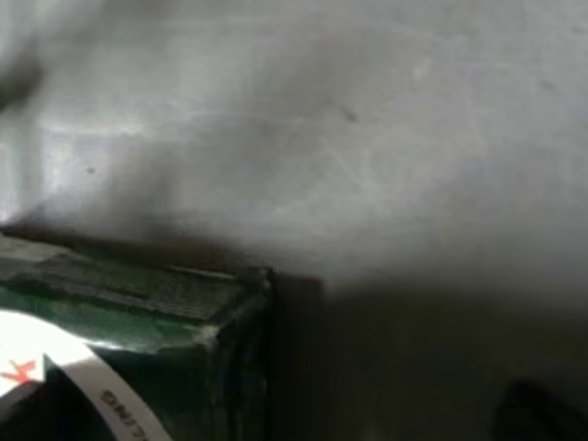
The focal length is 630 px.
Prompt: Find the distance between the surface at (343, 118) and the camera. In inches, please.
Response: around 3.8 inches

Prompt: Give me the depth of the surface at (242, 70). In inches, please.
Response: around 4.0 inches

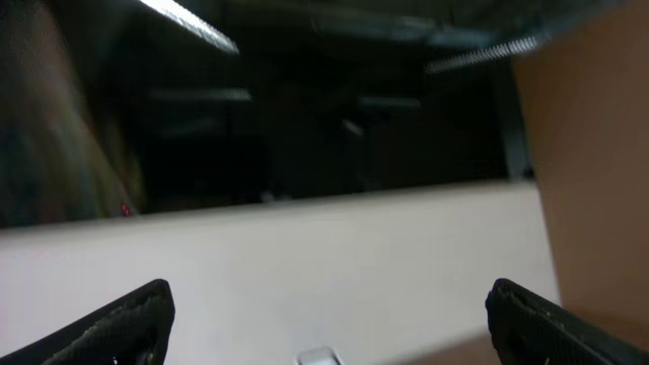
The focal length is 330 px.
Prompt: Find the distance between the surface at (580, 168) and the camera. In inches, please.
Response: around 34.4 inches

Prompt: Give me the depth of the surface at (78, 323). In inches, please.
Response: around 2.6 inches

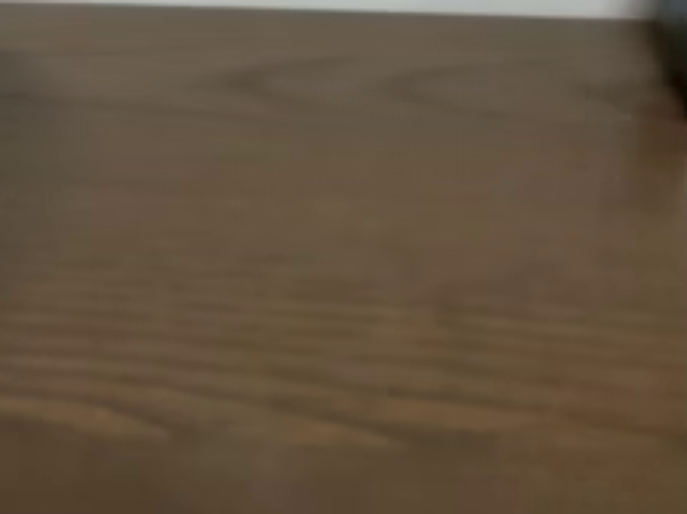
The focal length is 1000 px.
Prompt: Find the distance between the surface at (663, 413) and the camera. In inches, please.
Response: around 13.6 inches

Prompt: Give me the depth of the surface at (463, 10). In inches, please.
Response: around 24.0 inches

